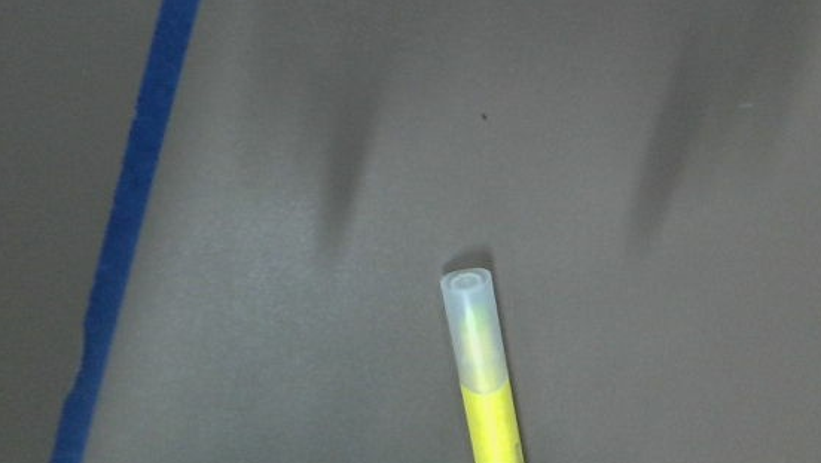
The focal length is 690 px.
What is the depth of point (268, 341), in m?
0.22
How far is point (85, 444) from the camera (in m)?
0.23
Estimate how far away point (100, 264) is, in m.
0.21
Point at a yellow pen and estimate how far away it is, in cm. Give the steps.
Location: (472, 322)
Endpoints: (462, 389), (509, 380)
Span in pixels = √((509 - 462)² + (389 - 380)²) = 48 px
True span ≈ 1.5 cm
Depth = focal length · true span / span in pixels = 690 · 1.5 / 48 = 21.6 cm
